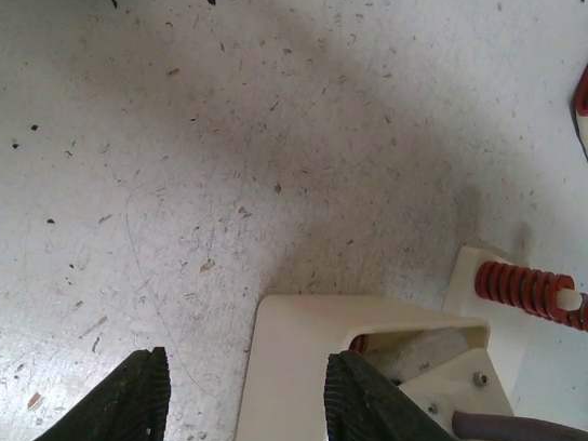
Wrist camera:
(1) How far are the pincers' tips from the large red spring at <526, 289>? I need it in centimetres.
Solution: 26 centimetres
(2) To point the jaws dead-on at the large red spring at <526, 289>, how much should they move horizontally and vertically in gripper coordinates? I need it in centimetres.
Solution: 19 centimetres right / 9 centimetres down
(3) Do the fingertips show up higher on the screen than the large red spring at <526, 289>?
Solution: no
